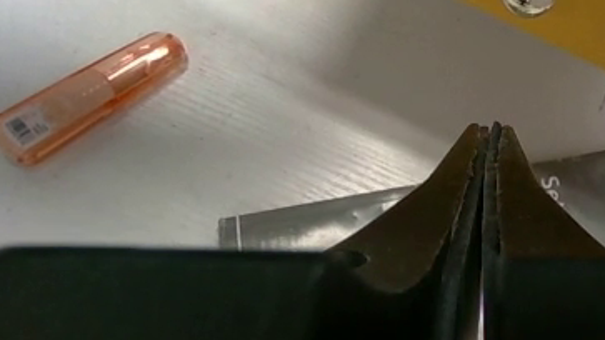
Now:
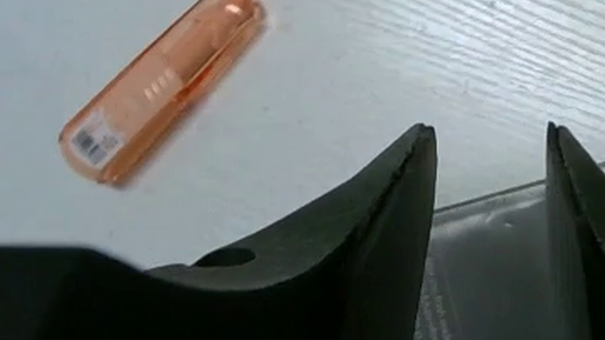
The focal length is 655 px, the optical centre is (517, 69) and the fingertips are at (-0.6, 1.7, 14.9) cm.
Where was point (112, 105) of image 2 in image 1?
[49, 102]
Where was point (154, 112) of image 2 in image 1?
[85, 112]
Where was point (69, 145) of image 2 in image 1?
[1, 128]
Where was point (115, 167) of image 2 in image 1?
[37, 150]
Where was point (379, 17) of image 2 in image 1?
[274, 74]
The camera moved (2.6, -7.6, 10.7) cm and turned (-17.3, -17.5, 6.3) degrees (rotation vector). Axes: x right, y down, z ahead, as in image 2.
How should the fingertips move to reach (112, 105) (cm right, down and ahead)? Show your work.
In image 1: (49, 102)
Lens distortion: small
With the camera's turn undone = (49, 102) rotated by (17.3, 17.5, -6.3) degrees = (294, -55)
Shift in x = 294 − 112 = 182 px
Pixels from centre = 294 − 517 = -223 px
Depth = (focal length × move right − pixels from centre × move ahead) ÷ shift = (655 × 2.6 − (-223) × 10.7) ÷ 182 = (1703 − (-2386.1)) ÷ 182 = 4089.1 ÷ 182 = 22.5 cm
Right of the camera ≈ -14.1 cm
Down from the camera ≈ 1.3 cm
Offset = (right, down, depth) − fingertips = (-14.1, 1.3, 22.5) − (-0.6, 1.7, 14.9) = (-13.5, -0.4, 7.6) cm
Between the fingers? no
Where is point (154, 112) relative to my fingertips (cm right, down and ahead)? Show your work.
In image 1: (85, 112)
Lens distortion: small
With the camera's turn undone = (85, 112) rotated by (17.3, 17.5, -6.3) degrees = (323, -50)
Shift in x = 323 − 154 = 169 px
Pixels from centre = 323 − 517 = -194 px
Depth = (focal length × move right − pixels from centre × move ahead) ÷ shift = (655 × 2.6 − (-194) × 10.7) ÷ 169 = (1703 − (-2075.8)) ÷ 169 = 3778.8 ÷ 169 = 22.4 cm
Right of the camera = (x − centre x) × depth ÷ focal length = (154 − 517) × 22.4 ÷ 655 = -12.4 cm
Down from the camera = (y − centre y) × depth ÷ focal length = (112 − 69) × 22.4 ÷ 655 = 1.5 cm
Offset = (right, down, depth) − fingertips = (-12.4, 1.5, 22.4) − (-0.6, 1.7, 14.9) = (-11.8, -0.2, 7.5) cm
Between the fingers? no
